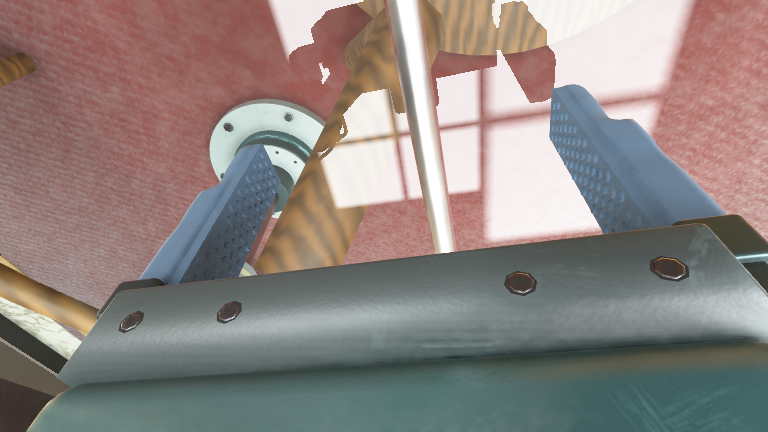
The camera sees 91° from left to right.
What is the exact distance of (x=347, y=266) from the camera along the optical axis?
70 mm

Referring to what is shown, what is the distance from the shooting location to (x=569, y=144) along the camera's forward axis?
0.399 ft

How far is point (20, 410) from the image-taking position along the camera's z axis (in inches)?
67.48

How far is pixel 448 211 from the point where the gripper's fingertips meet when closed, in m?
0.048

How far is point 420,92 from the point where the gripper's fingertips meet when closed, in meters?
0.019

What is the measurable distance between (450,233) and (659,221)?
11.2 centimetres

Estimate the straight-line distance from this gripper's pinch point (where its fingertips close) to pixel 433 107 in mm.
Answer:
17

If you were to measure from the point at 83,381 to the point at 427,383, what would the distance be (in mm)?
61

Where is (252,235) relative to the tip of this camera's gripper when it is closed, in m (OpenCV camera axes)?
(-0.055, 0.037, -0.013)

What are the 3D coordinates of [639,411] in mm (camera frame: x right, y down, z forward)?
(28, 22, 42)

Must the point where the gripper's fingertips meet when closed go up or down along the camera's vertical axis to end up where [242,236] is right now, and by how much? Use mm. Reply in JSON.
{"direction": "down", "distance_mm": 37}

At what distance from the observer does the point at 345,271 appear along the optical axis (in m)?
0.069

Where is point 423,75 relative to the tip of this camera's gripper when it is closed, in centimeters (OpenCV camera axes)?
(0.7, -2.1, -1.3)

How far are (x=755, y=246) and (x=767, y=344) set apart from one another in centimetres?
3.1

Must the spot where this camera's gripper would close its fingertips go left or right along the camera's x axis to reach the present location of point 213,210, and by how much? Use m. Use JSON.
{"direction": "left", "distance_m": 0.062}

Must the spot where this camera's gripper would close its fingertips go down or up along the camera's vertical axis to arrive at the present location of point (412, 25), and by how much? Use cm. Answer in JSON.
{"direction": "up", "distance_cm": 3.3}

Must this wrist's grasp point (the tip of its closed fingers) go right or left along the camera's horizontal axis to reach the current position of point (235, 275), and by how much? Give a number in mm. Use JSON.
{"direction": "left", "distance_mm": 55}

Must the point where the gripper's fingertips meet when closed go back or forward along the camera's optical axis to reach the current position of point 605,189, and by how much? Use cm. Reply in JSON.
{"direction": "back", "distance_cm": 5.2}

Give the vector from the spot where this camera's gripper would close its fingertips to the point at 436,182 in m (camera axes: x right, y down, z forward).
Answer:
(0.016, 0.015, 0.017)

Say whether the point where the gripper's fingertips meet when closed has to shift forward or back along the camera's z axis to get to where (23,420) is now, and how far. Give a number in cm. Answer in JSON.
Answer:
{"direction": "forward", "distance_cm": 157.1}
